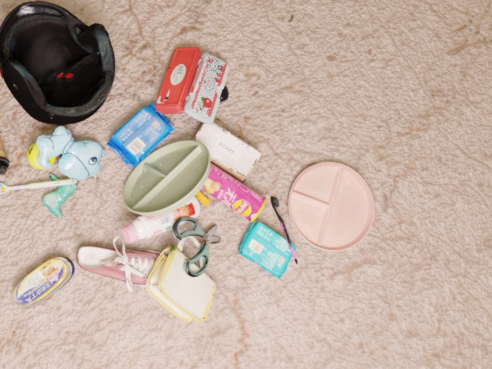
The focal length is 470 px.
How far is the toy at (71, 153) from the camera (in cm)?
110.7
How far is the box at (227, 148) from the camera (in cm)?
117.2
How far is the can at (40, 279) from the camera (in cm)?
107.4
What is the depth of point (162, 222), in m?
1.054
